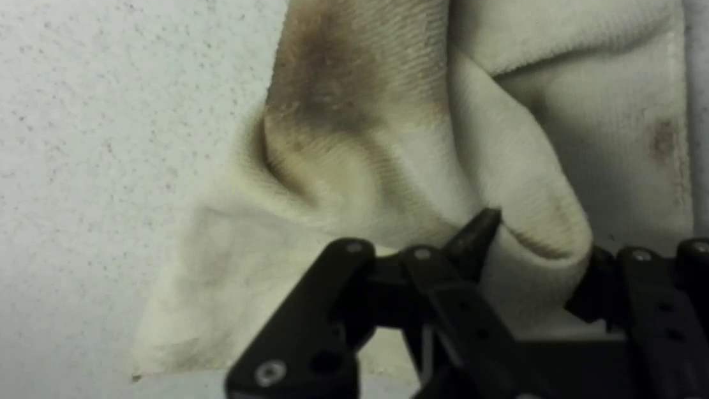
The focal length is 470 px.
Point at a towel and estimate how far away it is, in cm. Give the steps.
Position in the image: (477, 87)
Edge pixels: (227, 156), (685, 135)
Span in pixels = sqrt((685 - 227)**2 + (156 - 135)**2) = 458 px
True span ~ 15.4 cm
Distance from the camera = focal length * true span / span in pixels = 470 * 15.4 / 458 = 15.8 cm
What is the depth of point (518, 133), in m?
0.15
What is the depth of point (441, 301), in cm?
10.0
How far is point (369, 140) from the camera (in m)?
0.16
